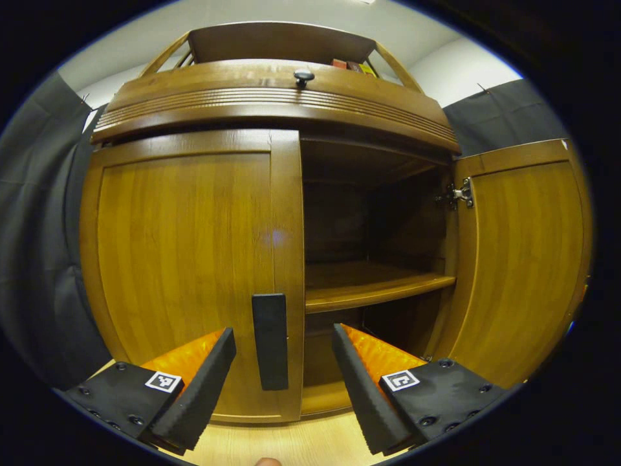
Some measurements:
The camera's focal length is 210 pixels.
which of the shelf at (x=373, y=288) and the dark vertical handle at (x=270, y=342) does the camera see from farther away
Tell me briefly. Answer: My answer is the shelf.
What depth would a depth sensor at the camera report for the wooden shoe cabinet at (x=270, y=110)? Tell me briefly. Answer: It's 0.193 meters away.
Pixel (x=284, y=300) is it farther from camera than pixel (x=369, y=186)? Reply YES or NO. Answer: NO
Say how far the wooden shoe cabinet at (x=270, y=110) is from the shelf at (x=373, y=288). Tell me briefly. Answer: 0.291 meters
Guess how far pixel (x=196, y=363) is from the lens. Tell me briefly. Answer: Maybe 0.079 meters.
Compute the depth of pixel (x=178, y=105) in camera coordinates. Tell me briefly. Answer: It's roughly 0.157 meters from the lens.
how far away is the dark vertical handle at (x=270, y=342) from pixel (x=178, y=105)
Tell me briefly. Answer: approx 0.313 meters
